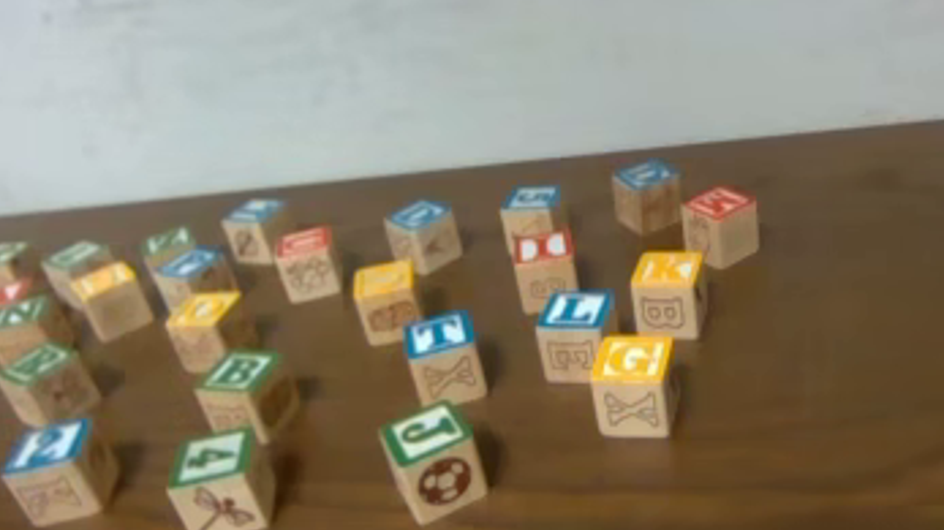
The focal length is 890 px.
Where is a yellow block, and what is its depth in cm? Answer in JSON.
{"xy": [632, 362], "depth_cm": 35.3}
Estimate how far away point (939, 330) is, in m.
0.392
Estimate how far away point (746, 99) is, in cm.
59.4
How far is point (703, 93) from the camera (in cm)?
59.5
